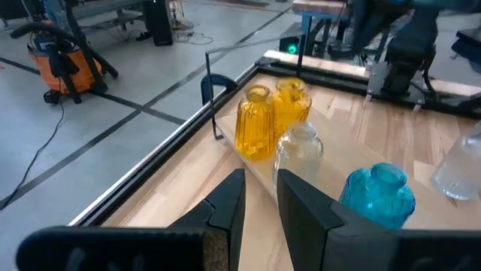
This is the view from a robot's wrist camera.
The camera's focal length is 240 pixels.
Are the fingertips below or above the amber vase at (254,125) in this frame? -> below
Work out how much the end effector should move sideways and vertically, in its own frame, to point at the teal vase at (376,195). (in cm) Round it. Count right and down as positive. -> 11, 7
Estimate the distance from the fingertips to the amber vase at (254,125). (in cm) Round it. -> 25
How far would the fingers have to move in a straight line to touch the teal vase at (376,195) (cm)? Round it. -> 17
